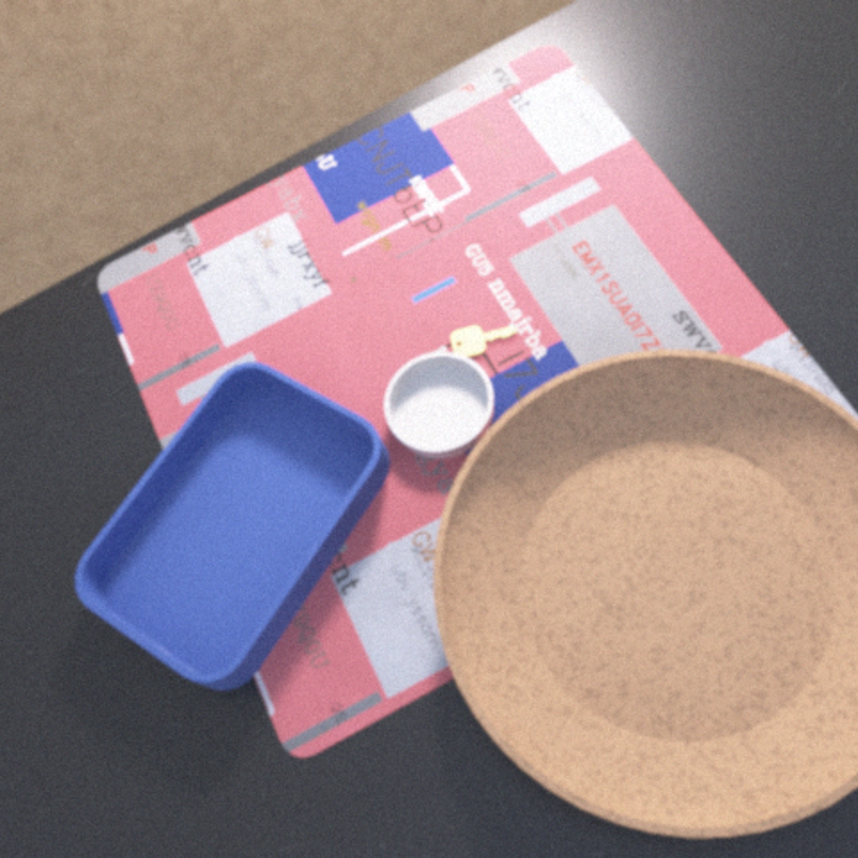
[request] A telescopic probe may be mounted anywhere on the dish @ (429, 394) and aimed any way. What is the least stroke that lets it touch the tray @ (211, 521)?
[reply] Around 9 millimetres
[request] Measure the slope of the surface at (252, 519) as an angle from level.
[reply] Around 0°
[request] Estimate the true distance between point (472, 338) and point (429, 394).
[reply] Around 49 millimetres
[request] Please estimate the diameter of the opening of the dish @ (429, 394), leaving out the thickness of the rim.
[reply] Around 65 millimetres
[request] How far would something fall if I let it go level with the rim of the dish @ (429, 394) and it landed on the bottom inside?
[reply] Around 13 millimetres
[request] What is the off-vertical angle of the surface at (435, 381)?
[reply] Around 90°
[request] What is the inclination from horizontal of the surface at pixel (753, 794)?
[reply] Around 36°
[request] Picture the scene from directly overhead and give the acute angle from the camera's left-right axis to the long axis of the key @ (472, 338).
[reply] Around 11°
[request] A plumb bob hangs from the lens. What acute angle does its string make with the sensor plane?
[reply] Around 64°
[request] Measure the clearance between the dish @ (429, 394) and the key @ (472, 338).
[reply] Around 5 millimetres
